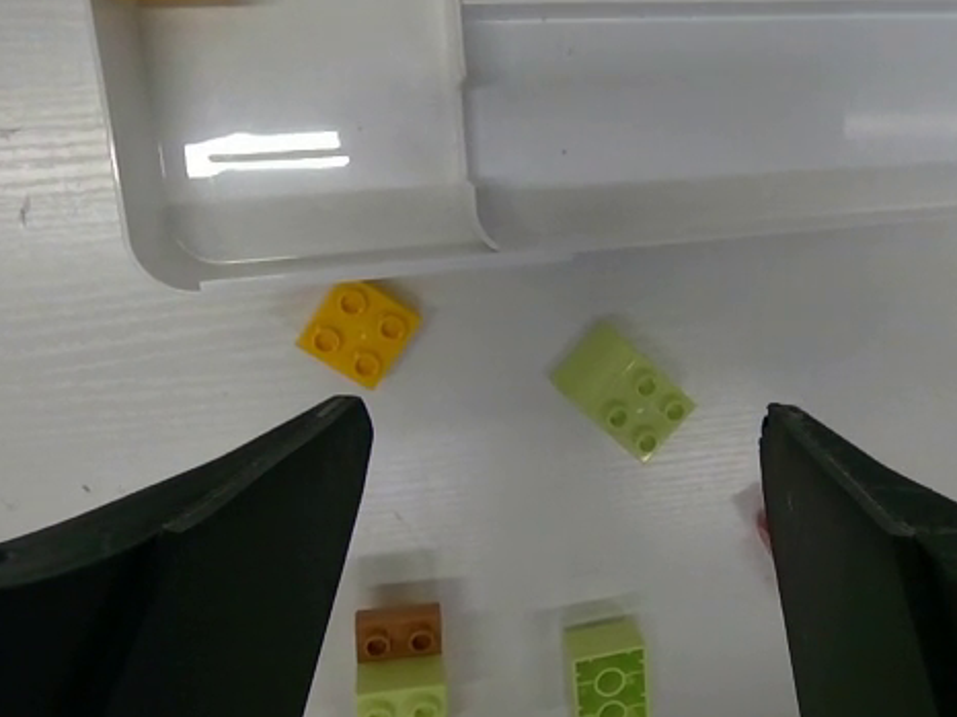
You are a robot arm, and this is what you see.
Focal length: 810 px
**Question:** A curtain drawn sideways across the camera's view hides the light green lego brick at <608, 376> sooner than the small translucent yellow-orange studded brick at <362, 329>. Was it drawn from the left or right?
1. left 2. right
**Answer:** 2

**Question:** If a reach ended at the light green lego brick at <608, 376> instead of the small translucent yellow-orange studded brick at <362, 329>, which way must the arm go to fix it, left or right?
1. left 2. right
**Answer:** 1

